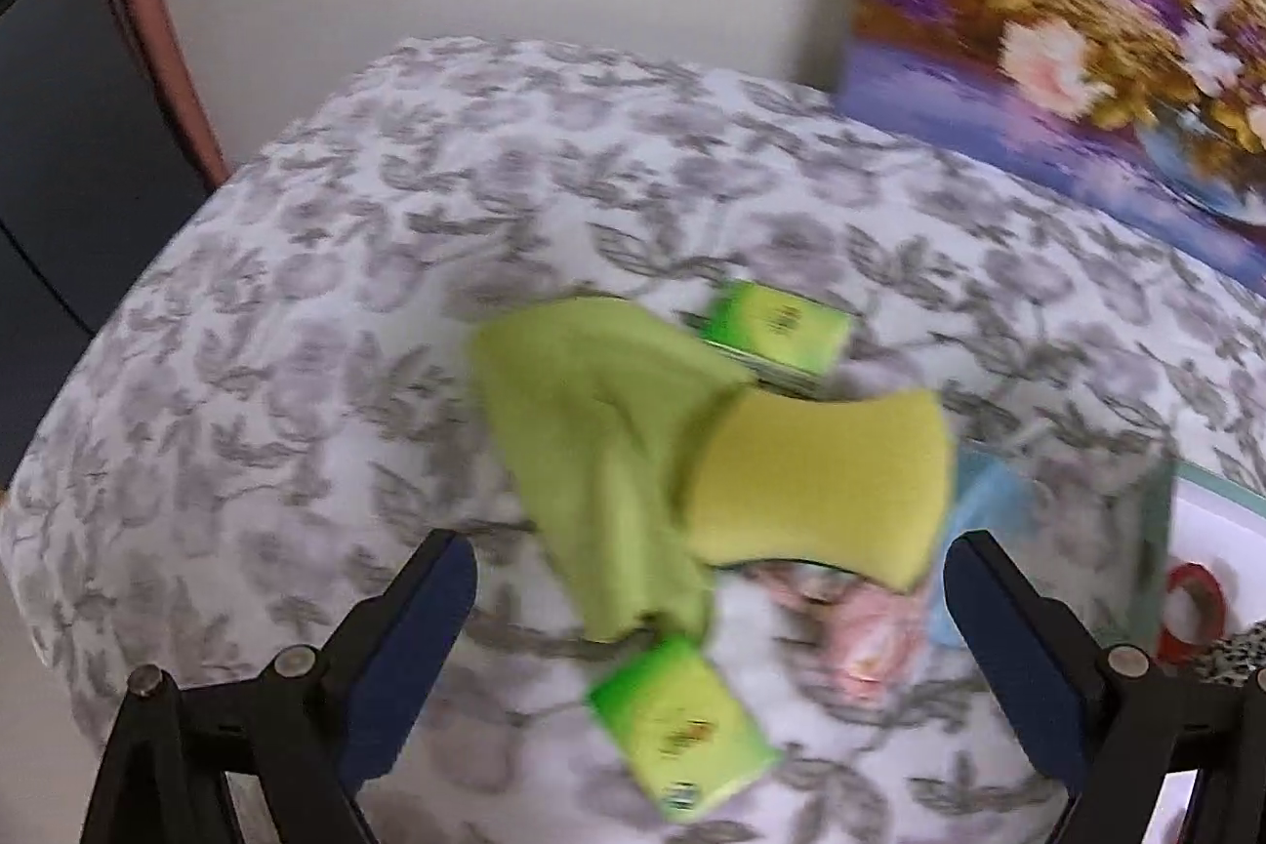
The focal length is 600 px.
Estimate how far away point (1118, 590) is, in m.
0.23
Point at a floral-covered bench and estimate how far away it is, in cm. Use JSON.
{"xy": [319, 286], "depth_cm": 34.2}
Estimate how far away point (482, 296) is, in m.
0.34
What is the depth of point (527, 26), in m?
0.54
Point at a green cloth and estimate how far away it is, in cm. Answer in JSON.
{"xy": [592, 442], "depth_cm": 26.5}
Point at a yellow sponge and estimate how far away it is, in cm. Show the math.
Pixel: (822, 491)
Opposite edges: (806, 562), (829, 401)
Apparent size = √((829 − 806)² + (562 − 401)²) = 163 px
Physical size ≈ 6.2 cm
Distance = focal length × physical size ÷ apparent size = 600 × 6.2 ÷ 163 = 22.8 cm
